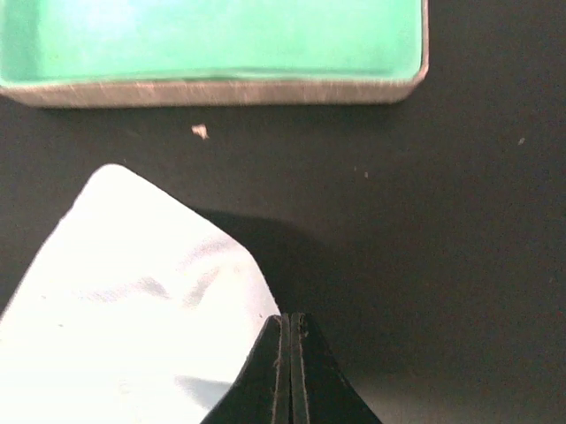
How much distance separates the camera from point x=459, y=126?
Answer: Approx. 13.1 cm.
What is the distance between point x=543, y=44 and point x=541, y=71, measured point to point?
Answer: Approx. 1.1 cm.
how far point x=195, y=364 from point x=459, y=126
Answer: Approx. 13.3 cm.
